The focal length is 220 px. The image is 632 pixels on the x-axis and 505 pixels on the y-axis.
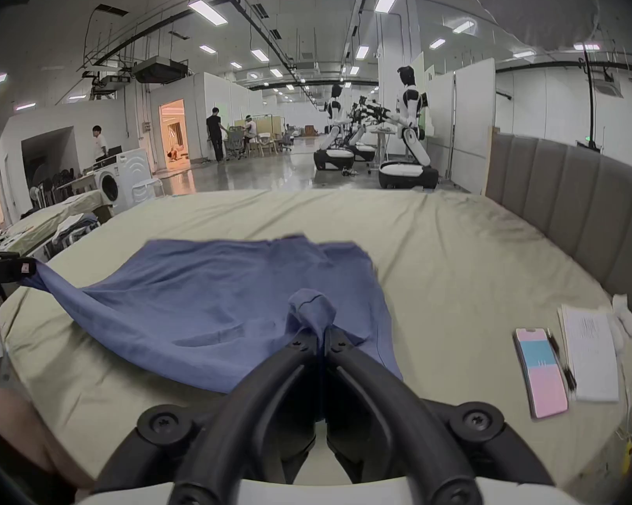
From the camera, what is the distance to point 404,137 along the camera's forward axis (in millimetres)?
2230

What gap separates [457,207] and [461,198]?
0.181 m

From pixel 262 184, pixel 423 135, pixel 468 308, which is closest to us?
pixel 468 308

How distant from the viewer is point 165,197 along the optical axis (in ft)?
3.557

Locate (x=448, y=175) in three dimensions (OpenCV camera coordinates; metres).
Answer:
(2.090, -1.189, 2.944)

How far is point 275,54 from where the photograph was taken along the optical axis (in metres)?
5.823

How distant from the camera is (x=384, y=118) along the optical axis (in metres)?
2.115

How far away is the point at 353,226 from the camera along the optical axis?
2.071 feet

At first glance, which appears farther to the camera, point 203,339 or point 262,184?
point 262,184

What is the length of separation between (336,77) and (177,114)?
19.432ft

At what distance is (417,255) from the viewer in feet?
1.579

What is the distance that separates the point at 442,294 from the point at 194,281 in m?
0.473

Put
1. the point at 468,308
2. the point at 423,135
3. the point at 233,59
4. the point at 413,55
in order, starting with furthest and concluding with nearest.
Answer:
1. the point at 233,59
2. the point at 413,55
3. the point at 423,135
4. the point at 468,308

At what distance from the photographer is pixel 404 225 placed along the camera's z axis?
0.630 metres

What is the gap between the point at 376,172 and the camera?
12.040 feet

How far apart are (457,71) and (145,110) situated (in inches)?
346.16

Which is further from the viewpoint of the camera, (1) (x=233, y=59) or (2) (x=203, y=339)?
(1) (x=233, y=59)

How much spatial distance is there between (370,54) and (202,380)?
29.043ft

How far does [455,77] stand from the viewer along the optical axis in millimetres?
2098

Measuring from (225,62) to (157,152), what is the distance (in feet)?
13.780

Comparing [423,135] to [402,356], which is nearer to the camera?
[402,356]

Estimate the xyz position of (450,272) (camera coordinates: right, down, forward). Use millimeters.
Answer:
(286, 46, 418)

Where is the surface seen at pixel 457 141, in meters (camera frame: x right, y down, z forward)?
(2.059, -1.581, 2.527)
